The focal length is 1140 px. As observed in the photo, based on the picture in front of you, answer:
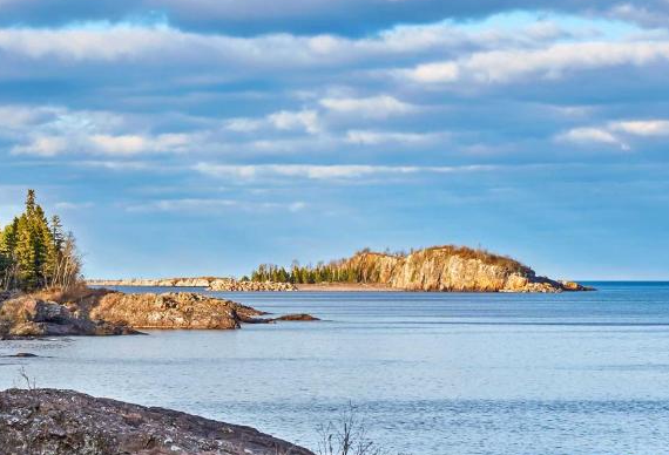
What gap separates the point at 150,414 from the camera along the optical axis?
14.6 m

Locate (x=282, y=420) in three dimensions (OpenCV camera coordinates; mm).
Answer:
(-1386, 5128, 30119)

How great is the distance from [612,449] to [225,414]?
38.6 feet

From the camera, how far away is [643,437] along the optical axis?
87.0 feet

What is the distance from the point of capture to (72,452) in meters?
10.1

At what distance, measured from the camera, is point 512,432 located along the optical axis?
2718 cm

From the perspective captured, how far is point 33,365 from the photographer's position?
4820 centimetres

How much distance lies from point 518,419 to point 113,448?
842 inches

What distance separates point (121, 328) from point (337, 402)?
47540 mm

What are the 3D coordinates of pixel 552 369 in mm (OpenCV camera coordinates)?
(9373, 6132, 48467)

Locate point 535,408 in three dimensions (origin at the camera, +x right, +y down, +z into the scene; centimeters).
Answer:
(592, 533, 3307)

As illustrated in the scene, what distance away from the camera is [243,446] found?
587 inches

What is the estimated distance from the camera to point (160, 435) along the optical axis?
1091 cm

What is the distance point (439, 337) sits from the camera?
76138 mm

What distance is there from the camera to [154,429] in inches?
446

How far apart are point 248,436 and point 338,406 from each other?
16568 millimetres
